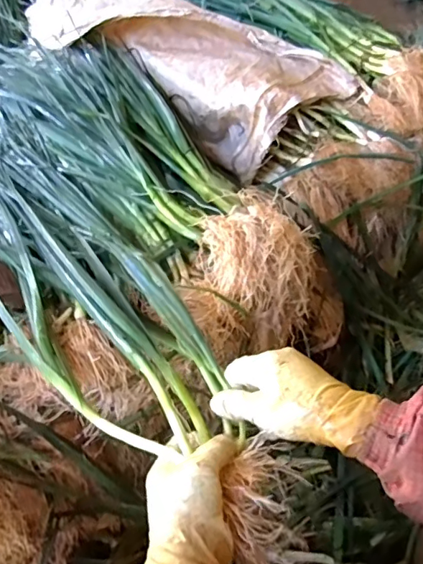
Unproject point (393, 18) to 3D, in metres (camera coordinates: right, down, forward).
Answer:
(0.649, -0.942, 1.669)

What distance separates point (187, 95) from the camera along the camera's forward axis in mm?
683

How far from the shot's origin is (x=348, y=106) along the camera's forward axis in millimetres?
696

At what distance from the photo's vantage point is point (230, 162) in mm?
726

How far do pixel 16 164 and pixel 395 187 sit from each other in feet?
1.828

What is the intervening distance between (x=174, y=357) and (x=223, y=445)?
0.163 meters

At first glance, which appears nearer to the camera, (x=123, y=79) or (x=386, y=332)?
(x=123, y=79)

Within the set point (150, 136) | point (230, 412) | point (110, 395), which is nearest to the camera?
point (230, 412)

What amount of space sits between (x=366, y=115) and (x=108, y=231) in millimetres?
401

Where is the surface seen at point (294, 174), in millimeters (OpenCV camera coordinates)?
(115, -150, 664)

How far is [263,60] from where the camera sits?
69.9 cm

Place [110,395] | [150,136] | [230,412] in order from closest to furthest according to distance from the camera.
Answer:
1. [230,412]
2. [110,395]
3. [150,136]

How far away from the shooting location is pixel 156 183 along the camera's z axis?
0.588m

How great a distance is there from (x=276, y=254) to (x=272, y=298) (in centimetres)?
5.1

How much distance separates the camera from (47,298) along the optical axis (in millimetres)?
614

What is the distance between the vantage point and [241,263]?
0.527 meters

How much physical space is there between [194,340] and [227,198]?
0.203 metres

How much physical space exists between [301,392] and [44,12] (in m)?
0.708

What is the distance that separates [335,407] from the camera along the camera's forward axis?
0.373 meters

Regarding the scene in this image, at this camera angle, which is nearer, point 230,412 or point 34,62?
point 230,412

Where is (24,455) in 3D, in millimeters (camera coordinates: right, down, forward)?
(-207, 192, 551)

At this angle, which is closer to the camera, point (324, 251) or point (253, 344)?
point (253, 344)

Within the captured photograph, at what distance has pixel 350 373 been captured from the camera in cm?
81.9
